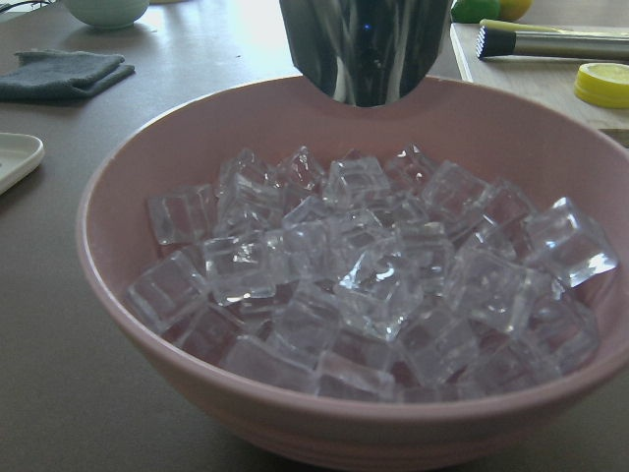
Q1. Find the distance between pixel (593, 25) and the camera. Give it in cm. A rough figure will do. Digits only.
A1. 67

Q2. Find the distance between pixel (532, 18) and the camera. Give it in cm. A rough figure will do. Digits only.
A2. 70

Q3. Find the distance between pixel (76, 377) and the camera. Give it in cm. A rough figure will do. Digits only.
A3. 21

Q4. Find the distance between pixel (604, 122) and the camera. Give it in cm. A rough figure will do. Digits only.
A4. 38

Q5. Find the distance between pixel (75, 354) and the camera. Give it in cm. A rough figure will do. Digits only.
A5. 22

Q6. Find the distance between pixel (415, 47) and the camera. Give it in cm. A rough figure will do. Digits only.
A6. 21

